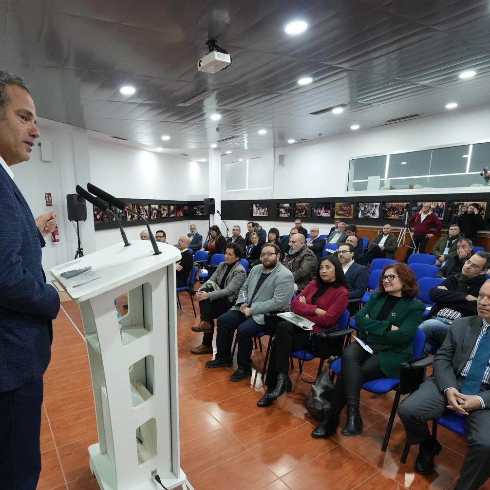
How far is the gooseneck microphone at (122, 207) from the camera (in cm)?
132.2
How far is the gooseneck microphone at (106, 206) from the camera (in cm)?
134.0
